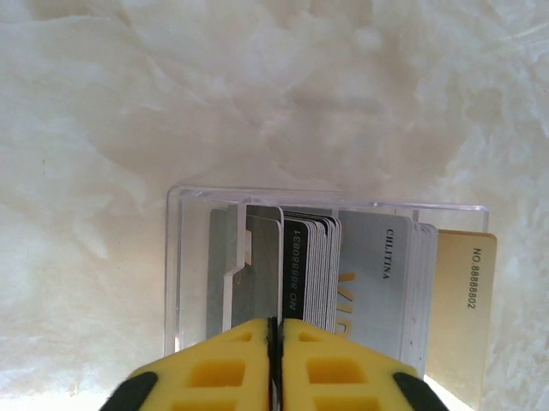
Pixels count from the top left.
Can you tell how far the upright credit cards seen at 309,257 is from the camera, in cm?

roughly 11.8 centimetres

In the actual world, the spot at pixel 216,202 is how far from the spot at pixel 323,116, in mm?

roughly 71 millimetres

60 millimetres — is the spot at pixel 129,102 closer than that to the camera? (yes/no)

no

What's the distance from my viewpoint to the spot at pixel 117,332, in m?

roughly 0.141 metres

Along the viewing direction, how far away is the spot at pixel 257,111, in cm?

roughly 15.8 centimetres

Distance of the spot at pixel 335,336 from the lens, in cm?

roughly 7.8 centimetres

